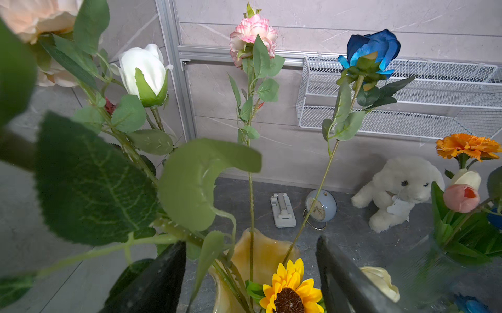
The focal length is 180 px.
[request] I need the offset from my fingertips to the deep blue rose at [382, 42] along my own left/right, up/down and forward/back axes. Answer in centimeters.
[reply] right by 16.0 / up by 10.0 / forward by 18.1
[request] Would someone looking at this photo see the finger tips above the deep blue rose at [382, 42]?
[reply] no
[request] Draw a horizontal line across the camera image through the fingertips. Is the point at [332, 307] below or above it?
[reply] below
